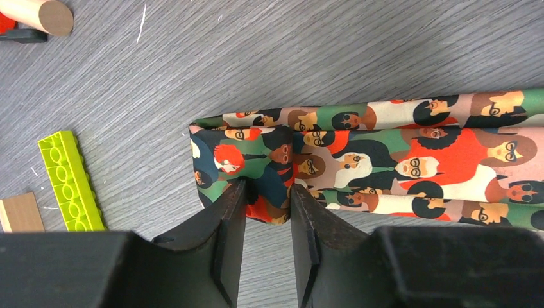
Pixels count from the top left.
Q1. What lateral correction lines the TCP up with the small roll seen at (44,14)?
A1. Should be 15.6cm to the left.

Q2. How much distance separates the camera from the small roll seen at (44,14)?
A2. Estimated at 19.2cm.

